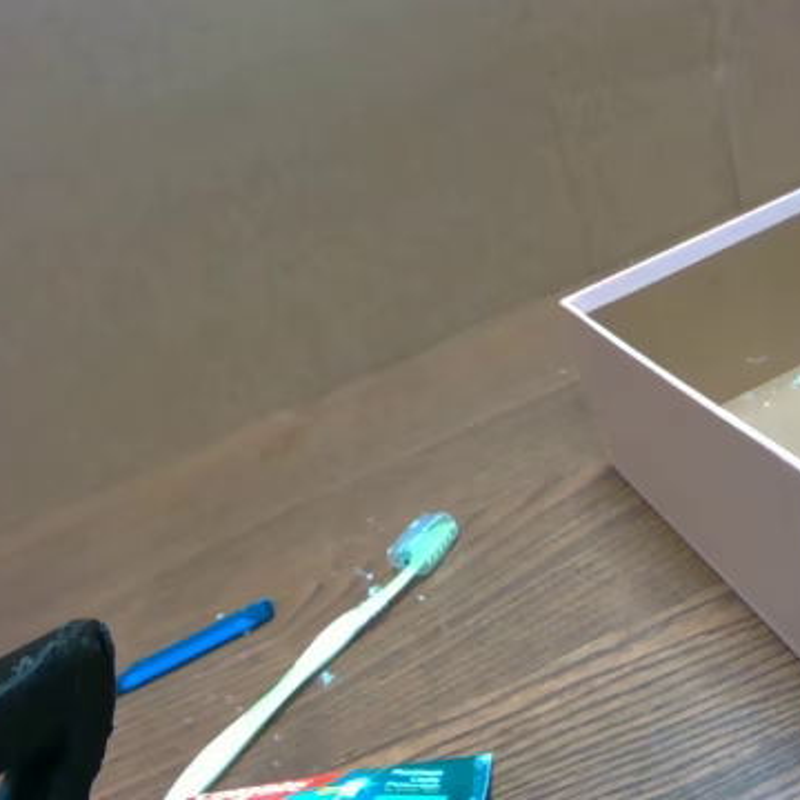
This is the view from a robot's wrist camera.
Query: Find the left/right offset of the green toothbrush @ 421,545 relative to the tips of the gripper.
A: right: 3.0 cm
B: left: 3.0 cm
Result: B
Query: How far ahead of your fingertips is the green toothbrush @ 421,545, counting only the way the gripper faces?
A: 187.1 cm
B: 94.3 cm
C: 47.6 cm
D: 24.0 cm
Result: D
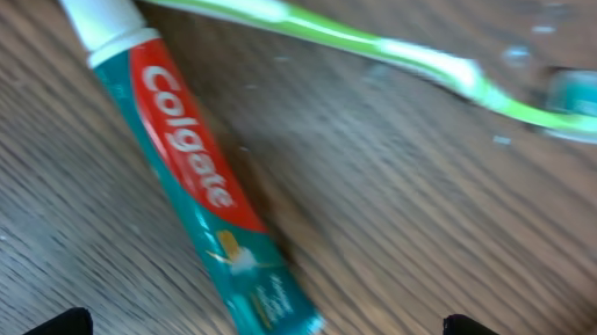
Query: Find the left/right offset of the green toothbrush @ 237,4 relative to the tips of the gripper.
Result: left: 1.0 cm
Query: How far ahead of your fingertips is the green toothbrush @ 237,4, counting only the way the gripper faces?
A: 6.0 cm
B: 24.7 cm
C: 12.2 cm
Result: A
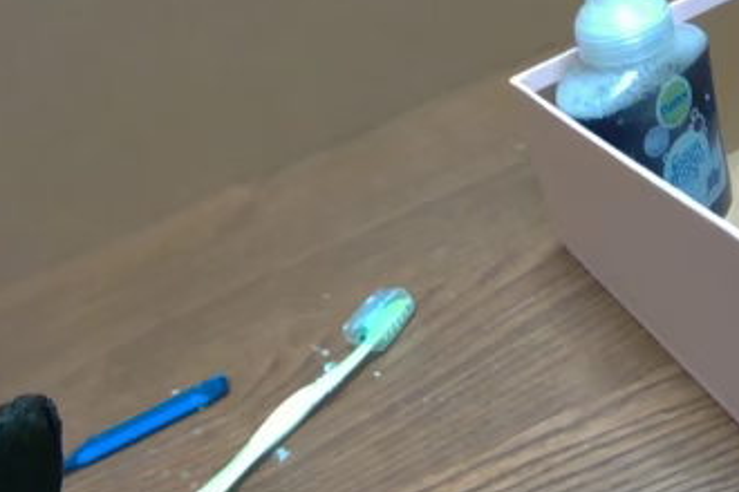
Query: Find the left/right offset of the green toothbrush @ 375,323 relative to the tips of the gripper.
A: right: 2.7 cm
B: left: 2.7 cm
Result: B
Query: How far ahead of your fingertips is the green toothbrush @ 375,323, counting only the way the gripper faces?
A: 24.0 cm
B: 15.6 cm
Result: A
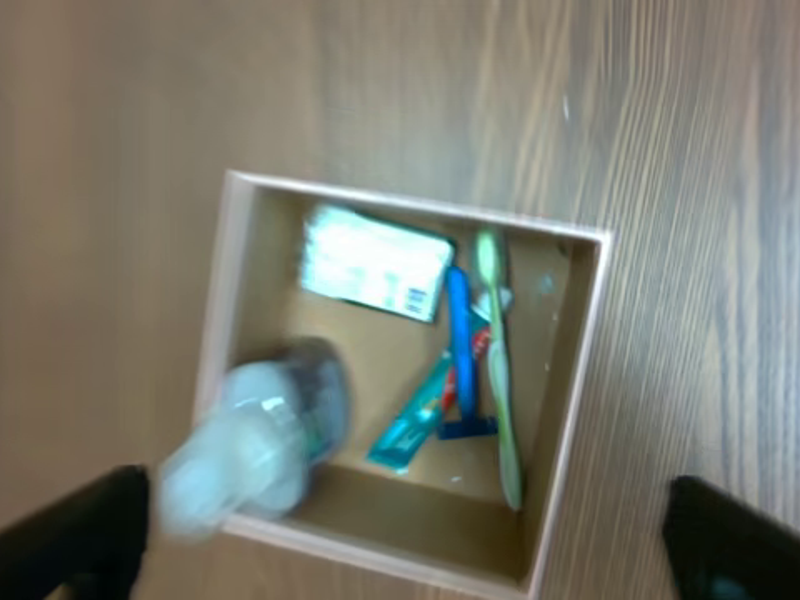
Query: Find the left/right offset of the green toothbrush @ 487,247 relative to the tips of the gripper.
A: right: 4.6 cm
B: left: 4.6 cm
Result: A
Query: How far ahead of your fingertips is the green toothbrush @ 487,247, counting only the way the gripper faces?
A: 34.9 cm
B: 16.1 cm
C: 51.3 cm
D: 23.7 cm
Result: D
